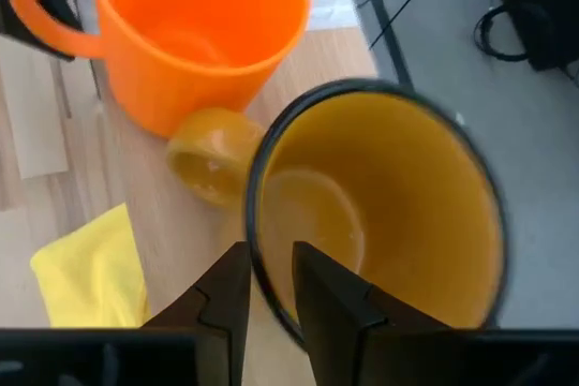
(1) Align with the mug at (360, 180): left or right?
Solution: right
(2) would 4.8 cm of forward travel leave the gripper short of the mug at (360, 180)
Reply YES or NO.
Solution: YES
